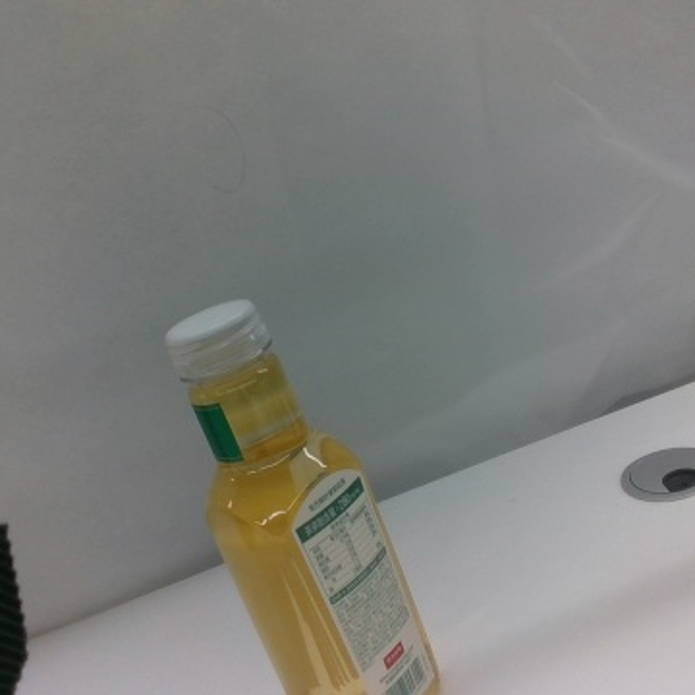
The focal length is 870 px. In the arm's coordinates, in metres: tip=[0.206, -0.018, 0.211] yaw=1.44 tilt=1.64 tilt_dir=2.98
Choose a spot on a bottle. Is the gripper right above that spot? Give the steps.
Bottle: at (296, 522)
Spot straight below the gripper: below the image
Gap right in the image ≈ -0.057 m
Gap up in the image ≈ 0.206 m
Image right, in the arm's axes = (cos(yaw), sin(yaw)) = (cos(1.44), sin(1.44)) = (0.130, 0.991)
Image up, in the arm's axes = (-sin(yaw), cos(yaw)) = (-0.991, 0.130)
Move = gap right * image right + gap up * image up = -0.057 * (0.130, 0.991) + 0.206 * (-0.991, 0.130) = (-0.212, -0.030) m
Target = tip + move = (0.206, -0.018) + (-0.212, -0.030) = (-0.006, -0.048) m
Length of the move = sqrt((-0.212)^2 + (-0.030)^2) = 0.214 m
Lined up (within 0.02 m)? 0.214 >= 0.02, so no
